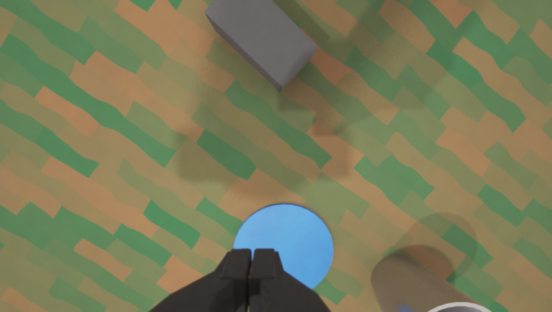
the coaster at <291, 239> distance from fingertips ... 13.7 cm
point <85, 155> distance from fingertips ... 20.6 cm
the cup at <416, 288> distance from fingertips ... 15.3 cm
point <466, 219> distance from fingertips ... 24.0 cm
the block at <263, 38> distance from fingertips ... 15.0 cm
